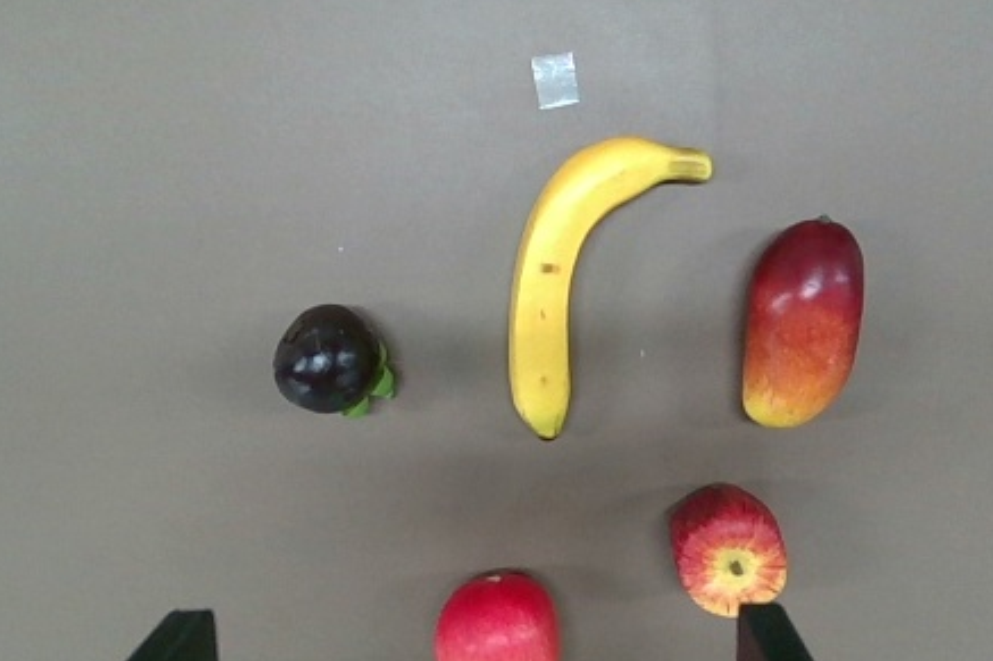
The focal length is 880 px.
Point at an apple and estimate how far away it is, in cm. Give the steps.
Location: (728, 546)
Opposite edges: (674, 564), (780, 535)
Span in the image = √((780 - 674)² + (564 - 535)²) = 110 px
Physical span ≈ 6.2 cm
Depth = focal length · physical span / span in the image = 880 · 6.2 / 110 = 49.6 cm
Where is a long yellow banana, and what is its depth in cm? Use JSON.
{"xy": [555, 271], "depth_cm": 49.7}
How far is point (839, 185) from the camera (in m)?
0.519
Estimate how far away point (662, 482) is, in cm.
55.1
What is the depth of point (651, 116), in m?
0.516
